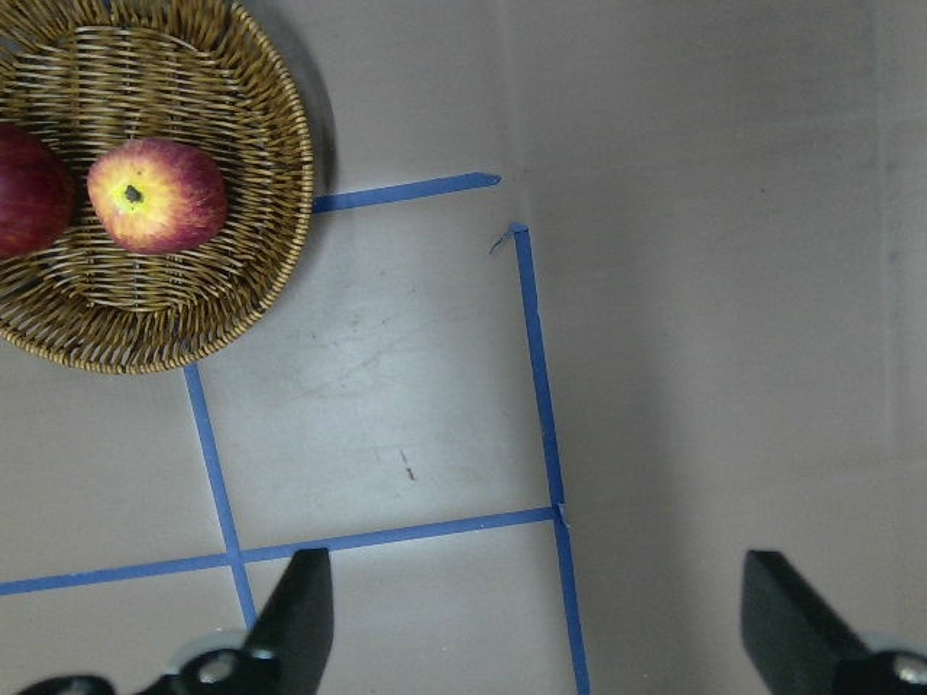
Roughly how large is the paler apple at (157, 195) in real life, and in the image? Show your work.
Physical span ≈ 6.4 cm
Edge pixels: (148, 138), (167, 252)
Span in pixels = √((167 − 148)² + (252 − 138)²) = 116 px
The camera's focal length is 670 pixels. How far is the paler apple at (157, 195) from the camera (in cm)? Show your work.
Depth = focal length × physical span ÷ span in pixels = 670 × 6.4 ÷ 116 = 37.0 cm
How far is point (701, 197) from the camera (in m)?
0.444
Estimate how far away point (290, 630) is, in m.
0.117
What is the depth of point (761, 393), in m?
0.468
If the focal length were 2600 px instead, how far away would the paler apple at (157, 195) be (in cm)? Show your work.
Depth = focal length × physical span ÷ span in pixels = 2600 × 6.4 ÷ 116 = 143.4 cm
